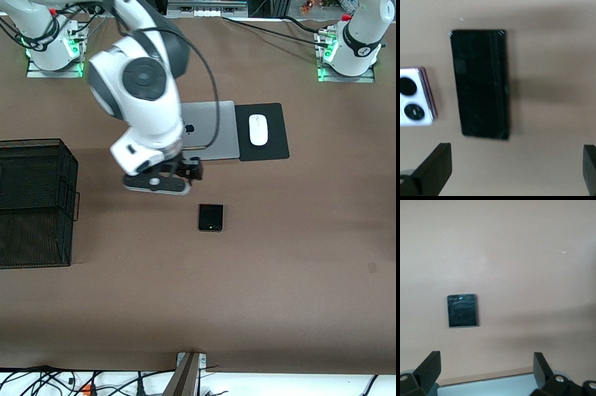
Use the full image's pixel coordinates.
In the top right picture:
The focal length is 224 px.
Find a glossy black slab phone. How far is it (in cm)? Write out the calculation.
Pixel: (482, 82)
Opposite edges: (456, 86), (508, 83)
Apparent size = √((508 − 456)² + (86 − 83)²) = 52 px
True size ≈ 7.1 cm
Distance from the camera = focal length × true size ÷ apparent size = 224 × 7.1 ÷ 52 = 30.6 cm
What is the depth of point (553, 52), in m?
0.280
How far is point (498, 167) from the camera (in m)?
0.353
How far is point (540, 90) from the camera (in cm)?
30.0
